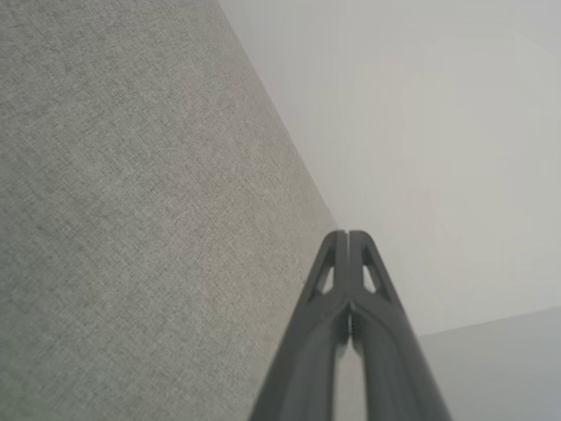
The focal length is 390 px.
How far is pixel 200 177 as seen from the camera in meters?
0.265

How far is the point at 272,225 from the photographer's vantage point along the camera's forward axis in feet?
1.061

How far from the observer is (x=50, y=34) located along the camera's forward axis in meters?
0.201

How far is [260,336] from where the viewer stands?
27.2cm

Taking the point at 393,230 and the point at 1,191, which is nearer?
the point at 1,191

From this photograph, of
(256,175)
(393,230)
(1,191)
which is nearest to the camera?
(1,191)

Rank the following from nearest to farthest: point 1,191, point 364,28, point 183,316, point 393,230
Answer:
point 1,191 < point 183,316 < point 364,28 < point 393,230

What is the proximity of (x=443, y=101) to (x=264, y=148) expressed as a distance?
0.330m

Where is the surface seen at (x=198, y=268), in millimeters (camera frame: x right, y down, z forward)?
(-46, 33, 240)

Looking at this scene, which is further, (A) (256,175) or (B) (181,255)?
(A) (256,175)

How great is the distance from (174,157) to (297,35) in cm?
39.9

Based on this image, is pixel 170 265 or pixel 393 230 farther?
pixel 393 230

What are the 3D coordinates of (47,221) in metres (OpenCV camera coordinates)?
(-0.094, 0.004, 0.177)

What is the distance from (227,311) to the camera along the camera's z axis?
24.9 centimetres

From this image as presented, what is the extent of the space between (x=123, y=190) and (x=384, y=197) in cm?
55.1

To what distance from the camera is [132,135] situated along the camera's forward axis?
22.7 cm

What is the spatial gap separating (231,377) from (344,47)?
1.557ft

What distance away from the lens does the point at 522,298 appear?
721mm

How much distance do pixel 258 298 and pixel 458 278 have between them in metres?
0.604

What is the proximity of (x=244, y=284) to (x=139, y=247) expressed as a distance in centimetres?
8.2

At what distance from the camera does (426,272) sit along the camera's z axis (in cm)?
76.7

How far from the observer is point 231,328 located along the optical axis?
0.250m

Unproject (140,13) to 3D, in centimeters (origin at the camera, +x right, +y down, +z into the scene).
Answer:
(-9.2, -13.1, 26.3)
